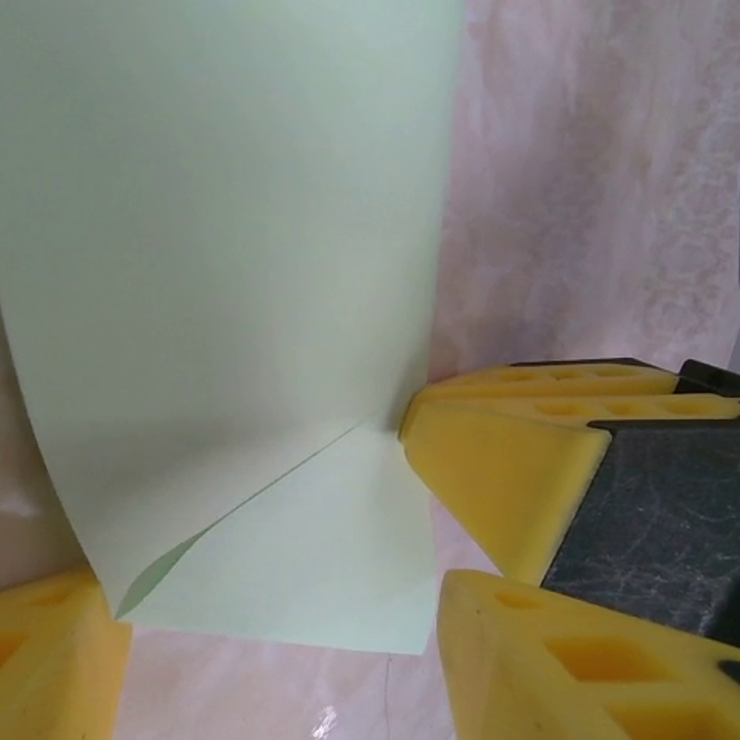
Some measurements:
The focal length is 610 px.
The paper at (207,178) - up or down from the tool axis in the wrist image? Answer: up
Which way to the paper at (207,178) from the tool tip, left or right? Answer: left
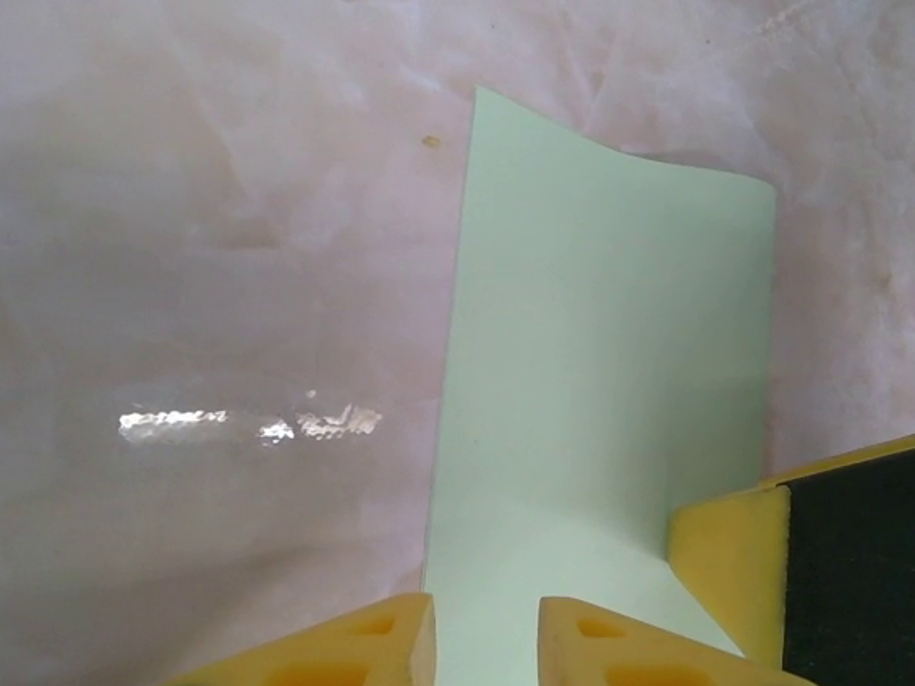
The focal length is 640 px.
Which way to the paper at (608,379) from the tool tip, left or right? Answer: right
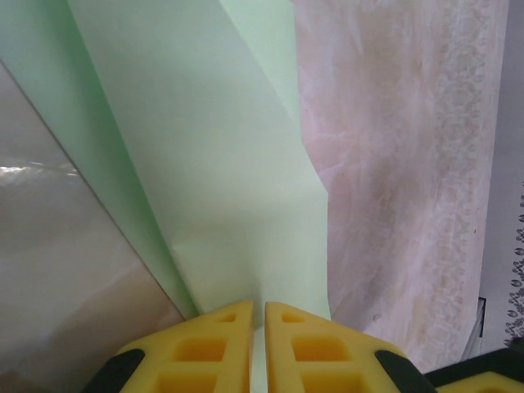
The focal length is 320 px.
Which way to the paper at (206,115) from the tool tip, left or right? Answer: left
